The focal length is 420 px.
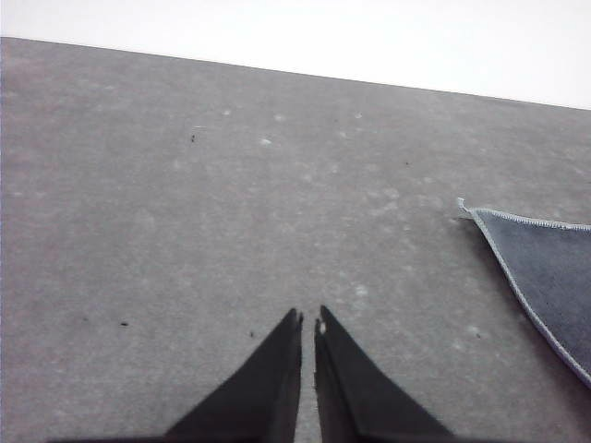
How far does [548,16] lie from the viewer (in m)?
0.68

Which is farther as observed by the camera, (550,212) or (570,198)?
(570,198)

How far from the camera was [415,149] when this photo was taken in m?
0.52

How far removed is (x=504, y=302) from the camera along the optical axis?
0.31m

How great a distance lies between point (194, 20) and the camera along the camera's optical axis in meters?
0.64

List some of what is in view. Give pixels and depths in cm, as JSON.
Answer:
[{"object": "cloth", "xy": [545, 268], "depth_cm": 35.3}]

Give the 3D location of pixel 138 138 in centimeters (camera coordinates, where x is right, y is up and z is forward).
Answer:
(-17.1, 8.3, 42.8)

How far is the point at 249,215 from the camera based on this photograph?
351 mm

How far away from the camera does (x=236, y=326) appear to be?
255mm

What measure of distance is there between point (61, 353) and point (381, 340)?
0.596 ft

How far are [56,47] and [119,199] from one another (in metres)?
0.43

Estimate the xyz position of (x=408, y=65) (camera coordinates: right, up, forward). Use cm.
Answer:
(16.9, 26.1, 70.4)

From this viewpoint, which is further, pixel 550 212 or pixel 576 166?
pixel 576 166

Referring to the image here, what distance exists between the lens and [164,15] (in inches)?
24.91

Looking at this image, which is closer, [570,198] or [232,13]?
[570,198]

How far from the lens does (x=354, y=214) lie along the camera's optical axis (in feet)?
1.24

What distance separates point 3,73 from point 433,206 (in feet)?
1.75

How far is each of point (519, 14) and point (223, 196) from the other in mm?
596
